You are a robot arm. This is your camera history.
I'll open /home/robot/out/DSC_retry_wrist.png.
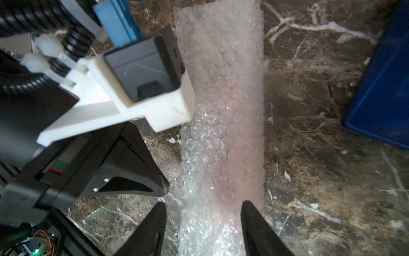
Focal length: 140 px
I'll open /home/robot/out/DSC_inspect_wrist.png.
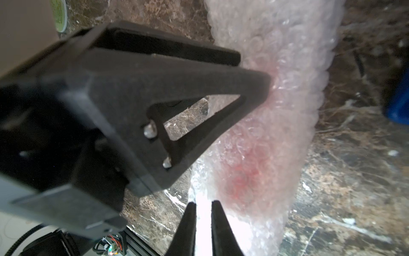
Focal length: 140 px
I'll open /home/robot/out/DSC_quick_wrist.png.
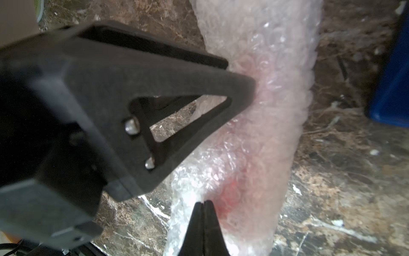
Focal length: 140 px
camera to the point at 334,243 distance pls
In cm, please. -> 11.8
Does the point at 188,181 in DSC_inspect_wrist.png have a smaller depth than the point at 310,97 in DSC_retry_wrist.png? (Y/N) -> N.
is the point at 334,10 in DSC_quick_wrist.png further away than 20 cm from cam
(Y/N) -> N.
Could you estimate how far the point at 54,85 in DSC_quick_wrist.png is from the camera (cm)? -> 3.6
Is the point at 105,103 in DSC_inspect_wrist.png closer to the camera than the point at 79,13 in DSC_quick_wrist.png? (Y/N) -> Y.
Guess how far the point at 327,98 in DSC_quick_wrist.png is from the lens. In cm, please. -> 10.5
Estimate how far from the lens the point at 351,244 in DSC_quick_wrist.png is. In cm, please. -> 11.4
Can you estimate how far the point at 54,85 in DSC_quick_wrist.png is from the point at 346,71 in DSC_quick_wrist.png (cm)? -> 15.3
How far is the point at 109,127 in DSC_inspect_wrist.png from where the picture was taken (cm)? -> 4.5
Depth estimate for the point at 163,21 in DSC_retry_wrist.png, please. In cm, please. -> 21.2
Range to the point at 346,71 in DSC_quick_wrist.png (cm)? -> 9.9
